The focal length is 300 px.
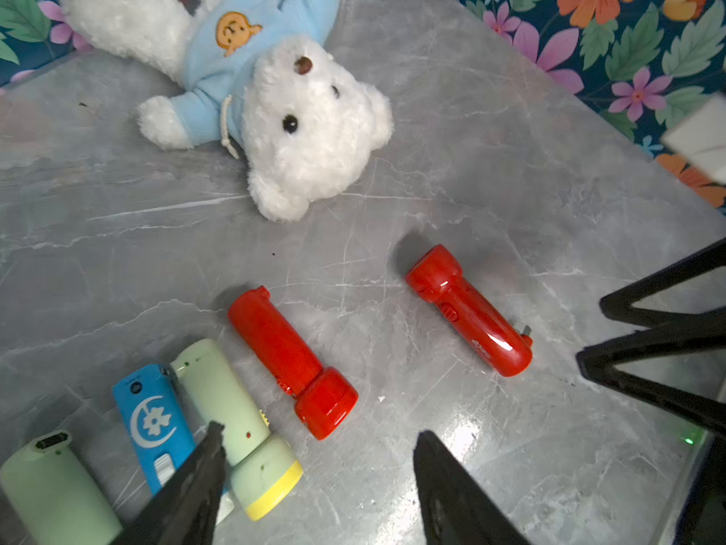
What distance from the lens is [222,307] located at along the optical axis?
0.26 m

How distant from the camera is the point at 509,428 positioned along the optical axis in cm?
28.6

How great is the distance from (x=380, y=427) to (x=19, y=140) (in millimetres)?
437

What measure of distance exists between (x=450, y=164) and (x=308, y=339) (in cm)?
25.0

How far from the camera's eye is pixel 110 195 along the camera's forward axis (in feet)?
0.88

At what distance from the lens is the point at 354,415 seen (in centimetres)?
26.0

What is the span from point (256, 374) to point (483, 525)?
223 mm

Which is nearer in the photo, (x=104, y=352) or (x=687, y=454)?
(x=104, y=352)

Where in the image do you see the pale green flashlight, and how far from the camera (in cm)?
[234,415], 20.8 cm

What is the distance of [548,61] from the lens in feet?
1.56

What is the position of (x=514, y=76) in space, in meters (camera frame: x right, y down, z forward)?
(0.202, -0.249, 0.444)

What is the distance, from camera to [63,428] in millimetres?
206

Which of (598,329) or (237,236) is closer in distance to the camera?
(237,236)

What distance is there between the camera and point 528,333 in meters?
0.32

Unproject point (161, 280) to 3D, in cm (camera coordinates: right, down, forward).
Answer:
(-18.3, 0.7, 25.6)

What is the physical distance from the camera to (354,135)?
24.9 cm

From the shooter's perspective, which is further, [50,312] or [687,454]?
[687,454]

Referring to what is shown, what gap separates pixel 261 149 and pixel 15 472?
26.5cm
